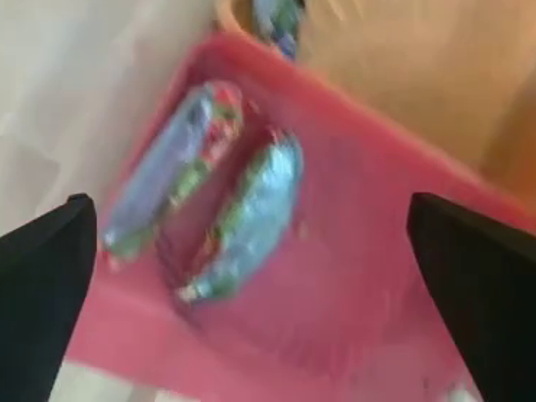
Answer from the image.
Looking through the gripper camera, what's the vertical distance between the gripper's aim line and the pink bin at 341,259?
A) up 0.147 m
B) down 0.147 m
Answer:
B
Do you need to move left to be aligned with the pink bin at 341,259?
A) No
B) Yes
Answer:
A
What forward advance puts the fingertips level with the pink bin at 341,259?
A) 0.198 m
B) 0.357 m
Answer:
A
